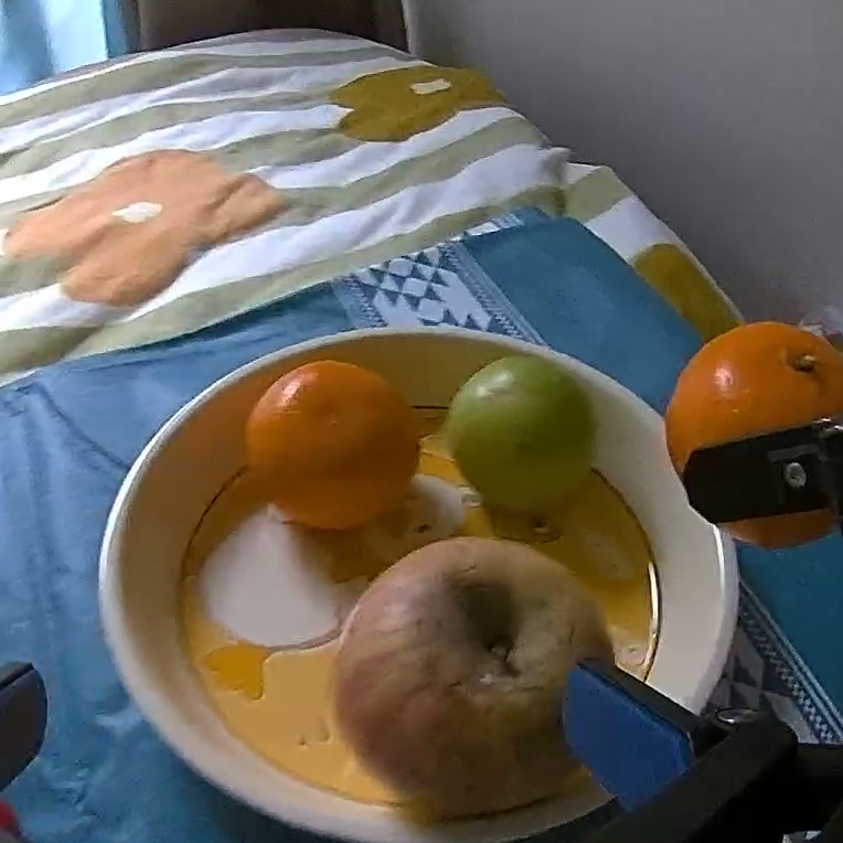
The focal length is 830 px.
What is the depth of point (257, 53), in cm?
112.6
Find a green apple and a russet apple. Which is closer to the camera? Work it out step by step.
Green apple: pixel (516, 437), depth: about 26.5 cm
Russet apple: pixel (461, 646), depth: about 18.7 cm
Depths: 18.7 < 26.5
Answer: russet apple
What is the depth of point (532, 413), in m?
0.27
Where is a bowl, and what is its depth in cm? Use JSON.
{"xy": [192, 457], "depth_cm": 29.5}
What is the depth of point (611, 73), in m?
0.94
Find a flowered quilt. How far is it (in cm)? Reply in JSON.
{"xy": [161, 193], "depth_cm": 85.4}
